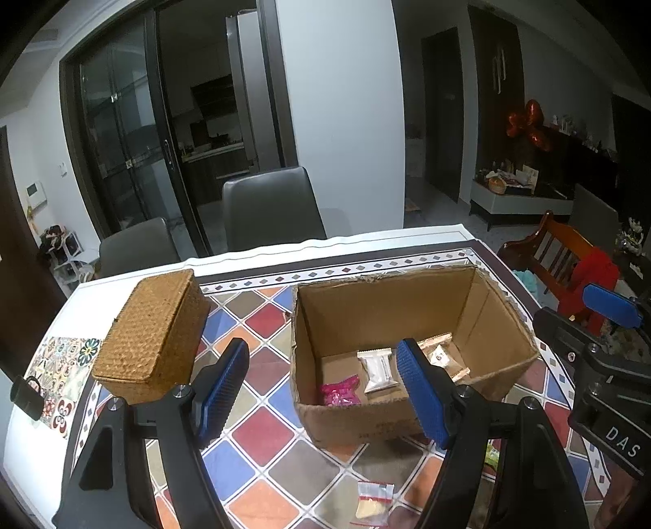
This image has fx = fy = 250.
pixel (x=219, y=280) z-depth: 56.9 centimetres
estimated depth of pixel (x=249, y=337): 42.2 centimetres
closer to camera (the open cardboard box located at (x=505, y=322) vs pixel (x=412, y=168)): the open cardboard box located at (x=505, y=322)
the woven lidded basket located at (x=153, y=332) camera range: 32.2 centimetres
